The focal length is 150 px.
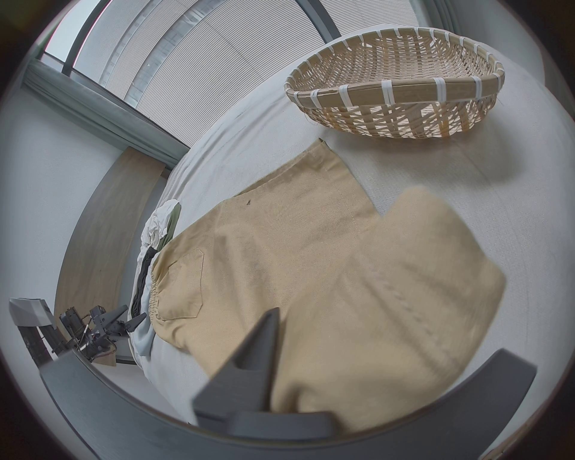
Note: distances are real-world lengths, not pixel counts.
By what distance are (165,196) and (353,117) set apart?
1100 millimetres

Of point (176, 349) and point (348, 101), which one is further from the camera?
point (176, 349)

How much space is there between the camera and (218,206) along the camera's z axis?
264 millimetres

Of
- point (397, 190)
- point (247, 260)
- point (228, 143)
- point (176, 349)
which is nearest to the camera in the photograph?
point (397, 190)

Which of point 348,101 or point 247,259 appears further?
point 247,259

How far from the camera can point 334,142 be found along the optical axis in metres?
0.178

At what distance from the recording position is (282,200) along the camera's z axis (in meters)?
0.191

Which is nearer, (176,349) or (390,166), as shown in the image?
(390,166)

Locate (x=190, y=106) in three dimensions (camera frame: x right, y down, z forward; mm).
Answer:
(-716, -921, 840)

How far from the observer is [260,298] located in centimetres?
16.3

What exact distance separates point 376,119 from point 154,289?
21.76 inches

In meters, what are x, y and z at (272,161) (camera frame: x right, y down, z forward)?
(-0.024, -0.115, 0.245)

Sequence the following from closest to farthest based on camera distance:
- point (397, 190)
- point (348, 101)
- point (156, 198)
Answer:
point (348, 101), point (397, 190), point (156, 198)

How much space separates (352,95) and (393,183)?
81 mm

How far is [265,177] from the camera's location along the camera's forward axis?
223 millimetres

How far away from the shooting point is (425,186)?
0.329ft

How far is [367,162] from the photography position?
14.1cm

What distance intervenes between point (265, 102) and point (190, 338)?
64.2 cm

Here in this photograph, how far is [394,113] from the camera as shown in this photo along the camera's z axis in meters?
0.082

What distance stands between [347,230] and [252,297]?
128mm

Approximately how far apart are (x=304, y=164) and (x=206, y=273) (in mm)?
238

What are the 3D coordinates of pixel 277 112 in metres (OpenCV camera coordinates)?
(-0.023, -0.289, 0.323)

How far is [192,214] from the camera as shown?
38.7 cm
